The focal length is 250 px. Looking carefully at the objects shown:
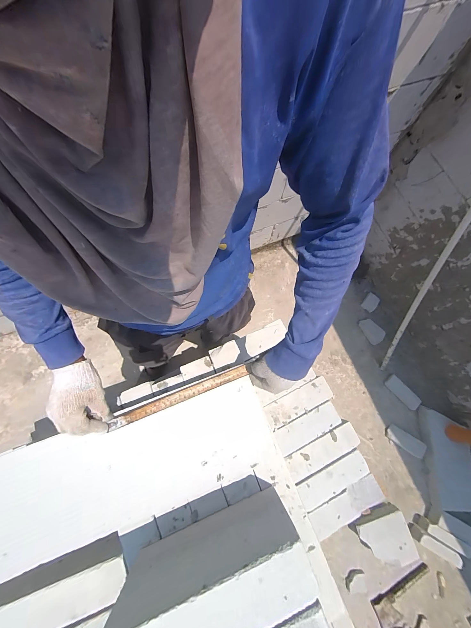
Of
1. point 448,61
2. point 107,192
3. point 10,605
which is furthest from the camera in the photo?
point 448,61

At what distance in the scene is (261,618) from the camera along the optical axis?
332 millimetres

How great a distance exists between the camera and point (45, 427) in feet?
3.978

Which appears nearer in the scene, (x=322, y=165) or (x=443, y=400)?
(x=322, y=165)

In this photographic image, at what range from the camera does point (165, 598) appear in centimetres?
34.8

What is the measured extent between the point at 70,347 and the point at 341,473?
2.564ft

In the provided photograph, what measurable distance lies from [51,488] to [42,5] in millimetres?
628

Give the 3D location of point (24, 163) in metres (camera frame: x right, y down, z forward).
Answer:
(-0.133, -0.095, 0.157)

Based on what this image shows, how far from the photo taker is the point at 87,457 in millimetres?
471

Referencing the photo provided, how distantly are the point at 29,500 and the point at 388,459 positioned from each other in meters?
1.456

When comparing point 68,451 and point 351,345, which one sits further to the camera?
point 351,345

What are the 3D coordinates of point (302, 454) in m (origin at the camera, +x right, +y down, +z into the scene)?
(0.201, 0.418, 0.742)

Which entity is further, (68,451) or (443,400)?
(443,400)

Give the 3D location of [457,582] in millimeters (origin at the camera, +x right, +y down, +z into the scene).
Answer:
(970, 1171, 1087)

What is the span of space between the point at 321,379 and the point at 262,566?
0.537 m

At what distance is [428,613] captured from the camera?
1.056 meters

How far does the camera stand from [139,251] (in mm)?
258

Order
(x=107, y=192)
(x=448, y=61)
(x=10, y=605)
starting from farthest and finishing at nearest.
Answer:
1. (x=448, y=61)
2. (x=10, y=605)
3. (x=107, y=192)

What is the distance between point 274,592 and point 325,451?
1.505 feet

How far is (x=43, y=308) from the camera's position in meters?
0.409

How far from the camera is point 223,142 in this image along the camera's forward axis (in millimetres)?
149

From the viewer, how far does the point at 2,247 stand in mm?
200

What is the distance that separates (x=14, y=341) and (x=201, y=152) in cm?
167.0
